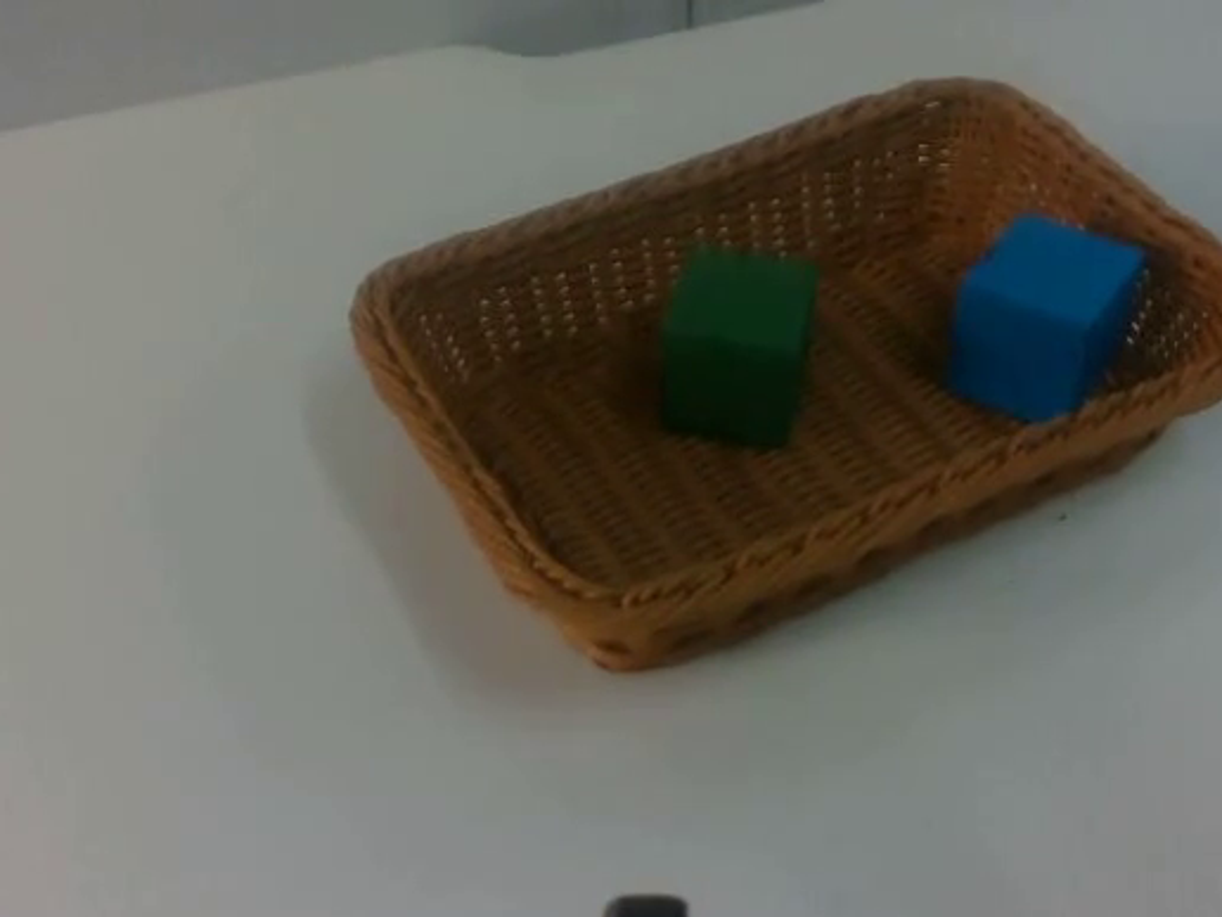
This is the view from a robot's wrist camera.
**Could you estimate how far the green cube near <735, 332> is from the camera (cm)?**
50.2 cm

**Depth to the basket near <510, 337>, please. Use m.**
0.555 m

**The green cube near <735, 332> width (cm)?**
5.1 cm

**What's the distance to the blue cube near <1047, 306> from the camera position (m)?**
0.507 m

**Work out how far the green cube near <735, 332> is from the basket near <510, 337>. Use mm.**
97 mm

